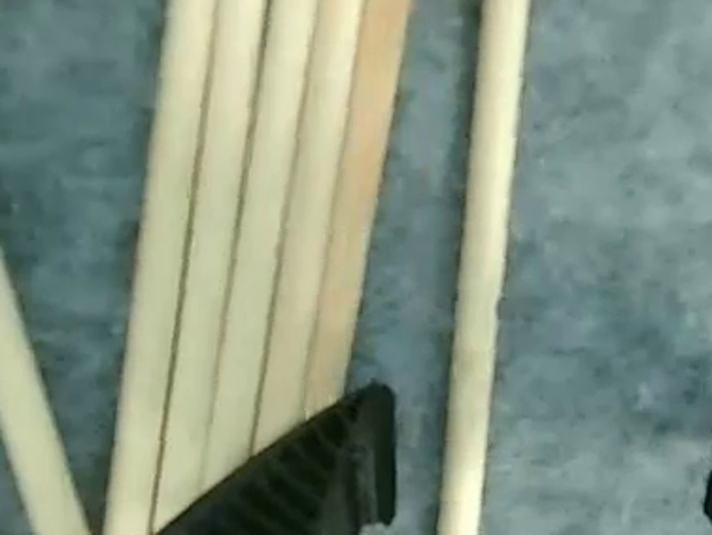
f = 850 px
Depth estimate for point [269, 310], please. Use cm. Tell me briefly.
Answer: I'd estimate 12.9 cm.
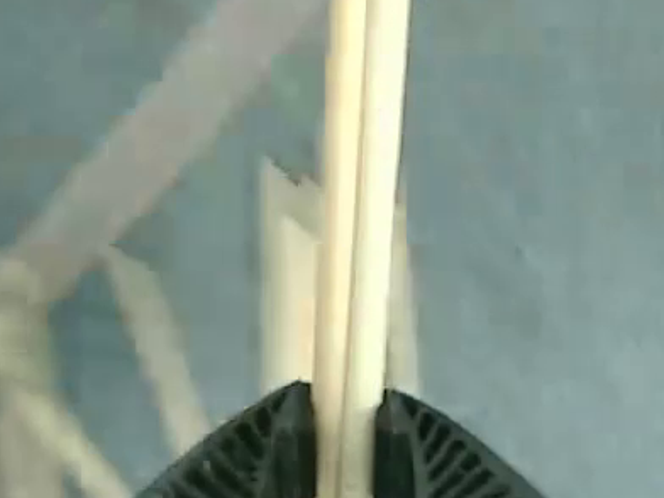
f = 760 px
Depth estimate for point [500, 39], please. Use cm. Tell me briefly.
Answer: I'd estimate 26.0 cm.
